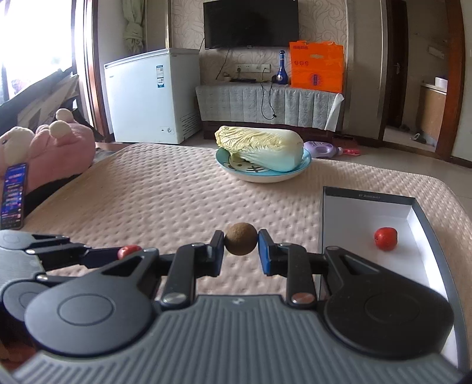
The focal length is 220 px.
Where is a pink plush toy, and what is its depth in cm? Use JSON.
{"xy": [61, 149], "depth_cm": 38.9}
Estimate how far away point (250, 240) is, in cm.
13.5
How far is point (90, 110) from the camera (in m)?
1.929
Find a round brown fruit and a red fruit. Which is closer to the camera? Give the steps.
Round brown fruit: at (241, 235), depth ≈ 13.5 cm
Red fruit: at (386, 237), depth ≈ 23.7 cm
Depths: 13.5 < 23.7
Closer: round brown fruit
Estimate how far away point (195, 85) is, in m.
1.957
